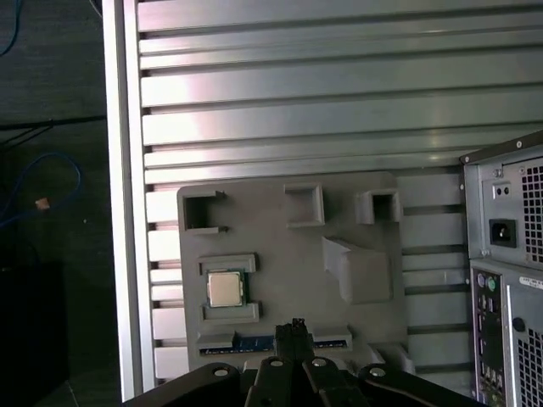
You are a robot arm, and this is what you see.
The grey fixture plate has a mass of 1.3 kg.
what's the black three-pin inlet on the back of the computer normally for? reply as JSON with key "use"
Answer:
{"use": "connecting a mains power cord"}
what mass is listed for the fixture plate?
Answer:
1.3 kg
how far is it the memory stick at [250, 342] to the slatted metal table at [297, 102]
Use inches. Leave out the unit.
Answer:
9.6
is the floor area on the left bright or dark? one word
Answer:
Dark
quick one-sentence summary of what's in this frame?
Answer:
A black gripper is over a grey fixture plate holding computer parts on a slatted metal table, with the back of a computer at the right.
